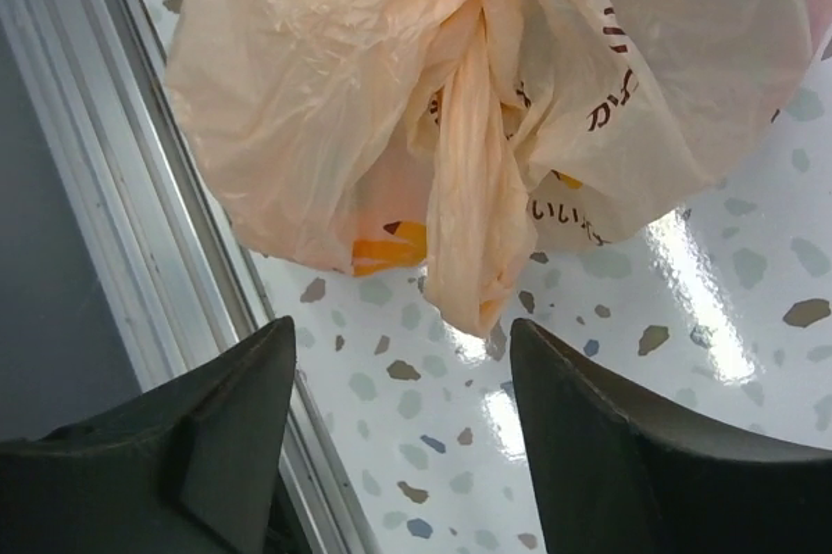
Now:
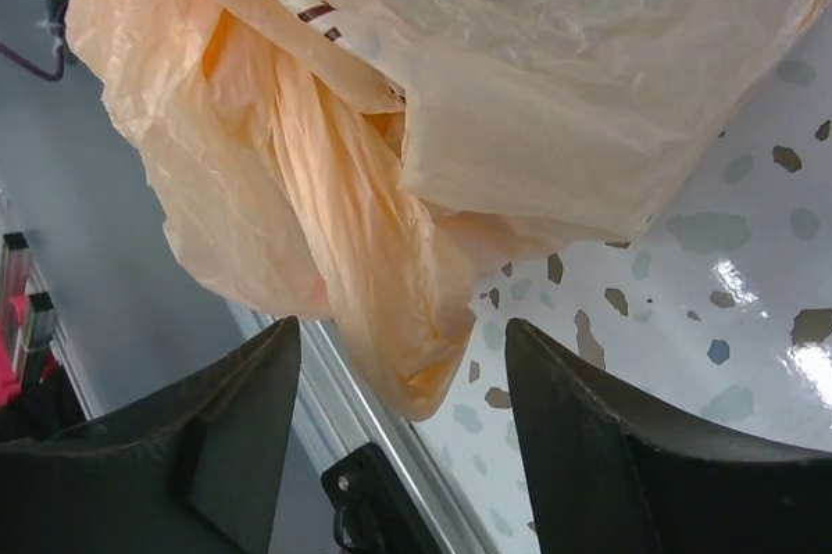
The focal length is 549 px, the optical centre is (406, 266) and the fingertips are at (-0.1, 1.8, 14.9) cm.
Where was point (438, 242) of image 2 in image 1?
[527, 210]
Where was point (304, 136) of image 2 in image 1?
[475, 103]
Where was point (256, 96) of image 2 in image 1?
[455, 56]
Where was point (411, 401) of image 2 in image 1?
[480, 328]
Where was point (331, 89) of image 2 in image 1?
[497, 80]
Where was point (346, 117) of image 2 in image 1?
[496, 101]
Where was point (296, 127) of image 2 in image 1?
[471, 94]
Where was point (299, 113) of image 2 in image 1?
[476, 85]
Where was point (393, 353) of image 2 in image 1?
[481, 284]
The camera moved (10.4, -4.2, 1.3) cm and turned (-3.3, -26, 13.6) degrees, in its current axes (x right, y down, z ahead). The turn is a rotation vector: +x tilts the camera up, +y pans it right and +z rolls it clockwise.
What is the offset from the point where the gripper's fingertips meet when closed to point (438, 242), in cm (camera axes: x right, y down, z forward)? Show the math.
In image 1: (527, 210)
Lens distortion: small
With the camera's turn undone = (527, 210) rotated by (3.3, 26, -13.6) degrees = (814, 92)
Parallax in x = 814 - 438 = 376 px
Pixels from centre = 814 - 406 = 408 px
Depth = (focal length * move right - pixels from centre * move ahead) / parallax = (549 * 10.4 - 408 * 1.3) / 376 = (5709.6 - 530.4) / 376 = 5179.2 / 376 = 13.8 cm
Right of the camera = (x - centre x) * depth / focal length = (438 - 406) * 13.8 / 549 = 0.8 cm
Down from the camera = (y - centre y) * depth / focal length = (242 - 266) * 13.8 / 549 = -0.6 cm
From the fingertips = (right, down, depth) - fingertips = (0.8, -0.6, 13.8) - (-0.1, 1.8, 14.9) = (0.9, -2.4, -1.1) cm
Between the fingers? no
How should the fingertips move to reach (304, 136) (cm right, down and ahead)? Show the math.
In image 1: (475, 103)
Lens distortion: small
With the camera's turn undone = (475, 103) rotated by (3.3, 26, -13.6) degrees = (710, -10)
Parallax in x = 710 - 304 = 406 px
Pixels from centre = 710 - 406 = 304 px
Depth = (focal length * move right - pixels from centre * move ahead) / parallax = (549 * 10.4 - 304 * 1.3) / 406 = (5709.6 - 395.2) / 406 = 5314.4 / 406 = 13.1 cm
Right of the camera = (x - centre x) * depth / focal length = (304 - 406) * 13.1 / 549 = -2.4 cm
Down from the camera = (y - centre y) * depth / focal length = (136 - 266) * 13.1 / 549 = -3.1 cm
From the fingertips = (right, down, depth) - fingertips = (-2.4, -3.1, 13.1) - (-0.1, 1.8, 14.9) = (-2.3, -4.9, -1.8) cm
Between the fingers? no
